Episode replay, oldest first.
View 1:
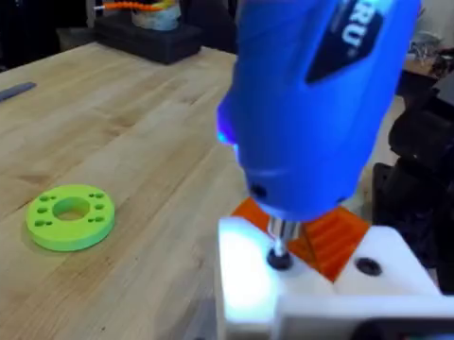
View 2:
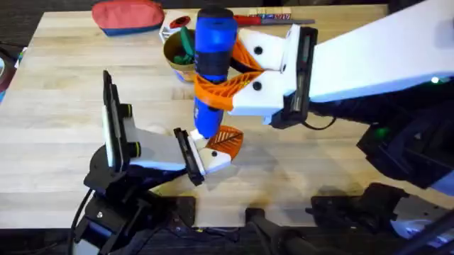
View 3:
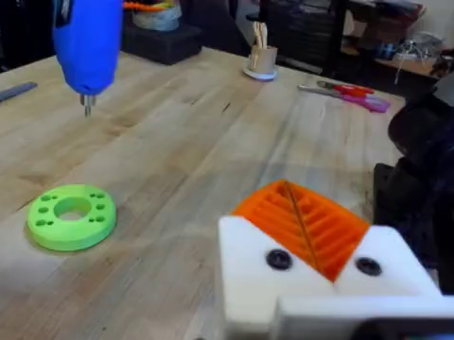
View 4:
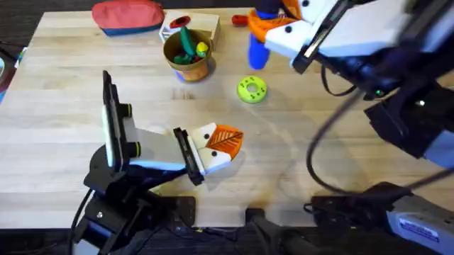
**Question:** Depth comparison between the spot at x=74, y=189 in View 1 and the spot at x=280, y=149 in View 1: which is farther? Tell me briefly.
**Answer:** The spot at x=74, y=189 in View 1 is deeper.

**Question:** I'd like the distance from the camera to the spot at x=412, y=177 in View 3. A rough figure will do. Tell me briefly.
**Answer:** I'd say 413 millimetres.

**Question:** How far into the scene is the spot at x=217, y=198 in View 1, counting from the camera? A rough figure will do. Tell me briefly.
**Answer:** 444 millimetres, roughly.

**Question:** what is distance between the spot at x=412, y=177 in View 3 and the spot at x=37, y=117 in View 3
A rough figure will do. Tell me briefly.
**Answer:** Somewhere around 537 millimetres.

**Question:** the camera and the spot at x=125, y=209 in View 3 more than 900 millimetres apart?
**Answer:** Nope

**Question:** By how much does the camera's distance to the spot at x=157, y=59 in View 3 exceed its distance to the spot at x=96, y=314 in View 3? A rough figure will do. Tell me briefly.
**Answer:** My estimate is 524 millimetres.

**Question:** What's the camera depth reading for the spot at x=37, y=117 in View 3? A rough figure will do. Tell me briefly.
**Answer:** The camera is 531 millimetres from the spot at x=37, y=117 in View 3.

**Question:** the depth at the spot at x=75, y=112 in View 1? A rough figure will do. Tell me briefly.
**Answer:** Approximately 561 millimetres.

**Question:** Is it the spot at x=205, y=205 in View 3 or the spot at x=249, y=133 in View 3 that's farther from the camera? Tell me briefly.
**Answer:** The spot at x=249, y=133 in View 3 is the more distant one.

